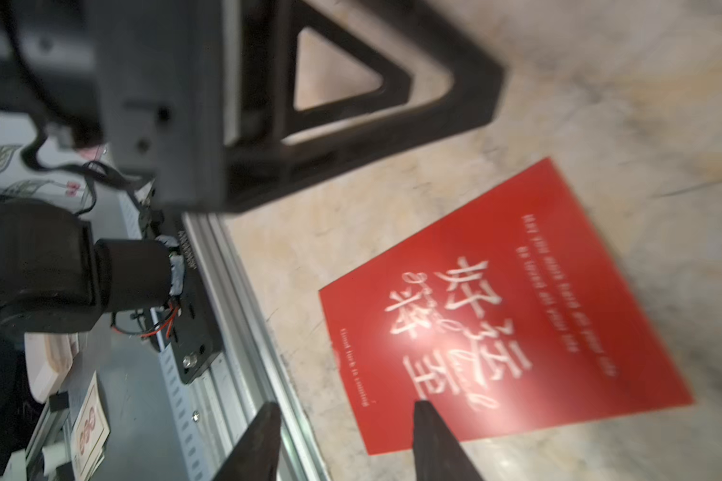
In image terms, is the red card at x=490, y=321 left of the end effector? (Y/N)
N
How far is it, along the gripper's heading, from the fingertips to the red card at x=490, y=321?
51 mm
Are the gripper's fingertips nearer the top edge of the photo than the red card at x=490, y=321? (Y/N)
N
